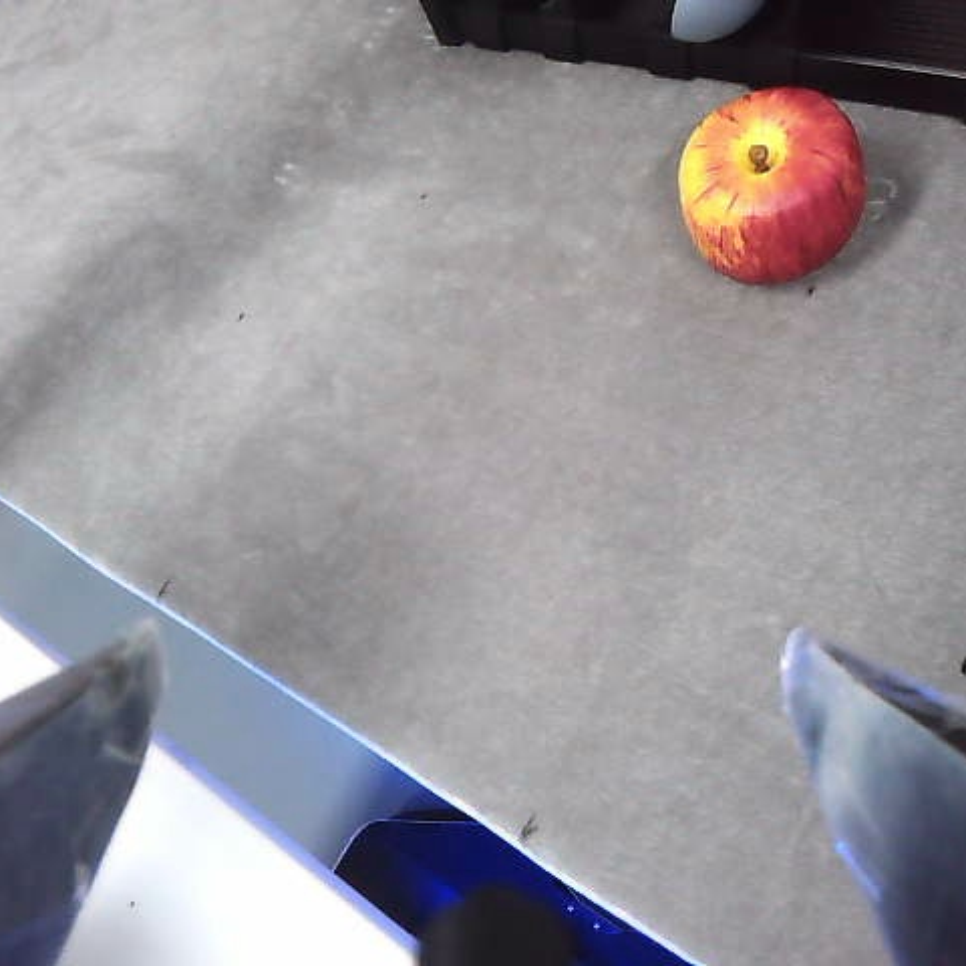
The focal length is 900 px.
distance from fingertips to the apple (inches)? From the end effector fingertips to the apple it is 11.0 inches.
